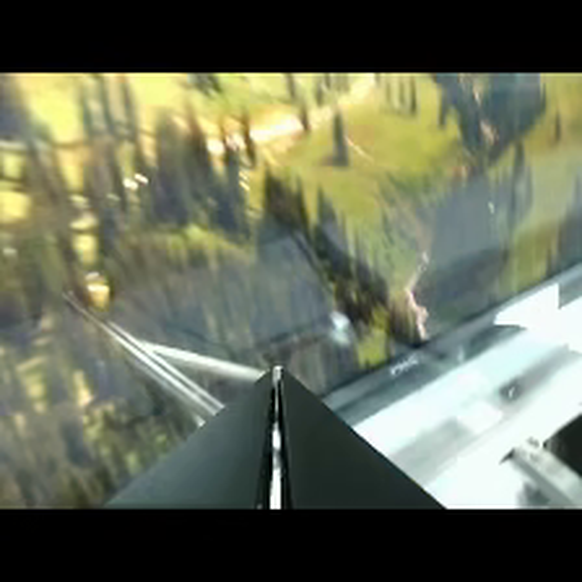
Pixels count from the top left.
- Depth of point (437,333) from the viewer?
- about 497 millimeters
- Hey, which is nearer the camera, point (440,484) or point (105,344)?
- point (105,344)
- Is point (42,115) at a shallower depth than point (393,357)? Return a boolean.
- true
- Measure how far point (474,102) and point (437,333) are from each other.
- about 179 millimeters
